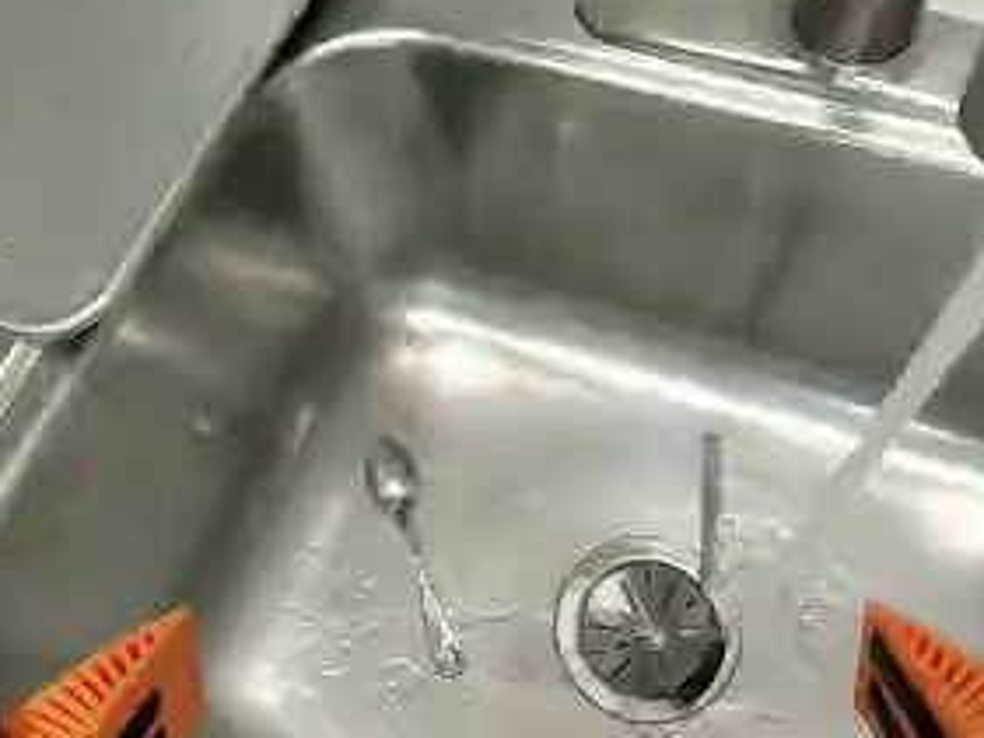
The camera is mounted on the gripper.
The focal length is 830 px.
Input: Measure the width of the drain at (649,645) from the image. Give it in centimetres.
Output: The span of the drain at (649,645) from edge to edge is 9.6 centimetres.
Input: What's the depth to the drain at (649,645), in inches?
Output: The drain at (649,645) sits 19.3 inches from the camera.
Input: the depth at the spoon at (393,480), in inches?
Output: Relative to the camera, the spoon at (393,480) sits at a depth of 20.4 inches.
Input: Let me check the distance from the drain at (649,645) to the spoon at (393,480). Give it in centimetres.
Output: The direct distance between the drain at (649,645) and the spoon at (393,480) works out to 18.6 centimetres.
